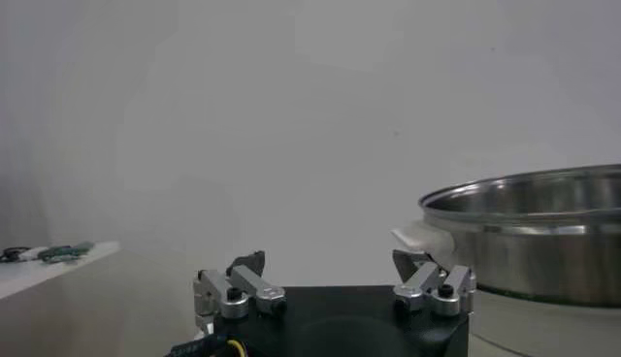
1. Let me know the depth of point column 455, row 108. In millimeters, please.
Looks like 659 millimeters.
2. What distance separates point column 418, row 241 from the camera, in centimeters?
Maybe 33.8 centimeters.
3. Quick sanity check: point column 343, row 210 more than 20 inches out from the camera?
yes
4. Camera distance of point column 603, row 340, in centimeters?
Around 24.2 centimeters.
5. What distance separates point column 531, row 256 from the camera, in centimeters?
It's roughly 26.0 centimeters from the lens.
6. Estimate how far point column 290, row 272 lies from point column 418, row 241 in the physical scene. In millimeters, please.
415 millimeters or so.
